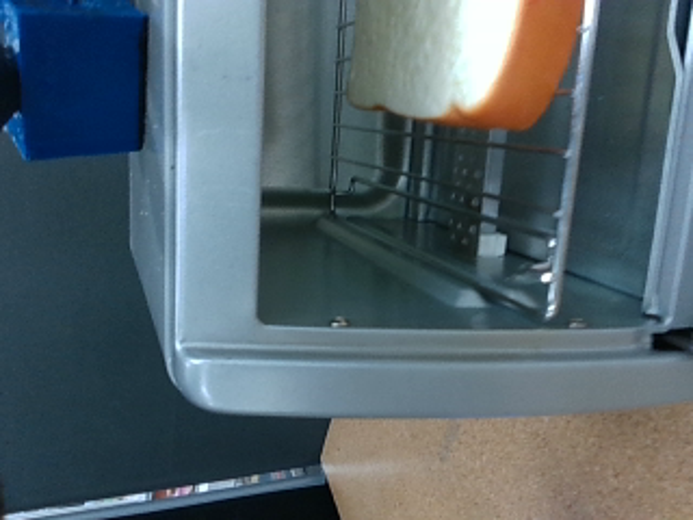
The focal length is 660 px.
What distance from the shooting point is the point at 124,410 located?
26.59 inches

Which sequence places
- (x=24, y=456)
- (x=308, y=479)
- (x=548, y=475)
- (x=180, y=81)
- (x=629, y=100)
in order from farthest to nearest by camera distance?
(x=308, y=479), (x=24, y=456), (x=548, y=475), (x=629, y=100), (x=180, y=81)

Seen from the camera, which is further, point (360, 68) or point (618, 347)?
point (360, 68)

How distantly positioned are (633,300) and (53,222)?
479mm

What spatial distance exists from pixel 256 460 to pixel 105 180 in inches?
14.98

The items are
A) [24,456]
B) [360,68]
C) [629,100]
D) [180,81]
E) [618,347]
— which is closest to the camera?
[180,81]

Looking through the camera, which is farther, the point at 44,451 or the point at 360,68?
the point at 44,451

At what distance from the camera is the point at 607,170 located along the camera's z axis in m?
0.266

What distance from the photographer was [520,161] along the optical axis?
31.8 cm

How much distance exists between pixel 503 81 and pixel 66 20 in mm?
134

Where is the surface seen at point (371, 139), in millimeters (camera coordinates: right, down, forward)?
(8, -73, 406)

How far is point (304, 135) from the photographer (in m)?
0.395

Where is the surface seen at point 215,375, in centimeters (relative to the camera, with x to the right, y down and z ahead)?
(-4.1, 3.3, 18.9)

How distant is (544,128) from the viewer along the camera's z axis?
0.301m

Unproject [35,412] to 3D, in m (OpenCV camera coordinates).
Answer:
(-0.309, 0.148, 0.640)

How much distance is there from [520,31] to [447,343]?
94 mm

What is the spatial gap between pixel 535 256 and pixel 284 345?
0.164 metres

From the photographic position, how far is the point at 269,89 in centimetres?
38.2

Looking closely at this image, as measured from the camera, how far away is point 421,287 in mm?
253

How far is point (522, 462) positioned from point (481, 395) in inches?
10.68

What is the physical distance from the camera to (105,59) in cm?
21.6

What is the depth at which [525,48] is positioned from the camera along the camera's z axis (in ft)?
0.629

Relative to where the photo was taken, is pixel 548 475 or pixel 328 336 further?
pixel 548 475
